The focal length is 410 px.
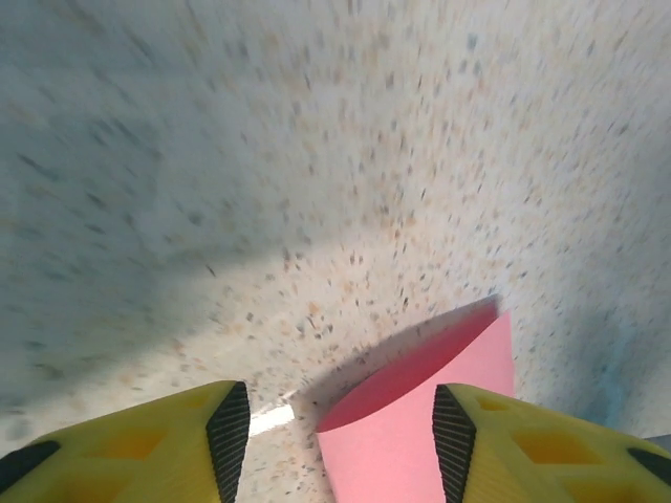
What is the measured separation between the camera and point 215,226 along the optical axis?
0.11m

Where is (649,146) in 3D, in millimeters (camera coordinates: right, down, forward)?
(163, -54, 209)

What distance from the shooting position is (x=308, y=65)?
0.368 ft

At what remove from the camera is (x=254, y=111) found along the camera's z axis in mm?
107

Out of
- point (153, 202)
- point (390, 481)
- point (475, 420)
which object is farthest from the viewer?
point (390, 481)

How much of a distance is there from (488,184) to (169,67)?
11.5cm

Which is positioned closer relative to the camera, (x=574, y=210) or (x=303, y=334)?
(x=303, y=334)

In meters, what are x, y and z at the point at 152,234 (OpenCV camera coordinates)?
(-0.045, -0.004, 0.100)

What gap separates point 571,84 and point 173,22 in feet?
0.52

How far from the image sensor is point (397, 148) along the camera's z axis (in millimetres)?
131

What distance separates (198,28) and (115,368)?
0.280 feet

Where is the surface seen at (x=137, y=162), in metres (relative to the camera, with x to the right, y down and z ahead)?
(-0.047, -0.021, 0.096)

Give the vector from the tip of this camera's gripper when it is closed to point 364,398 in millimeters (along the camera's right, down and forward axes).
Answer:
(8, 15, 43)

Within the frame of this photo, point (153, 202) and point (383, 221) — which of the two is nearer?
point (153, 202)

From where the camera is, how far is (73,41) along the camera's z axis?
0.281ft

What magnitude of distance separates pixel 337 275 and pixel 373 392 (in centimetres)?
4.3

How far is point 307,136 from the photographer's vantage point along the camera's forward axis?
0.379 feet

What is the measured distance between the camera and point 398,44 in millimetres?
125

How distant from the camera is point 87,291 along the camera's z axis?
0.311ft

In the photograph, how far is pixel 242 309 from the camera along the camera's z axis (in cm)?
11.5

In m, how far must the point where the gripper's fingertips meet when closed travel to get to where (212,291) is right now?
0.04

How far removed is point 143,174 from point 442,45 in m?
0.10

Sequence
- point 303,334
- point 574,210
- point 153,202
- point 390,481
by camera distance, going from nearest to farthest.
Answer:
point 153,202
point 303,334
point 390,481
point 574,210

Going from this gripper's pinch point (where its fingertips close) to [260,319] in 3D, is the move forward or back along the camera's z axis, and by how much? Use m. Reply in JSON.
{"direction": "forward", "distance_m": 0.025}

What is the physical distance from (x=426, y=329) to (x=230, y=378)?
0.239 feet

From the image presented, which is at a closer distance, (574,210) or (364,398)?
(364,398)

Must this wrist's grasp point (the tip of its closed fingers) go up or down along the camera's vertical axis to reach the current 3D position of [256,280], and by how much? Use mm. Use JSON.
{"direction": "up", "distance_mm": 26}
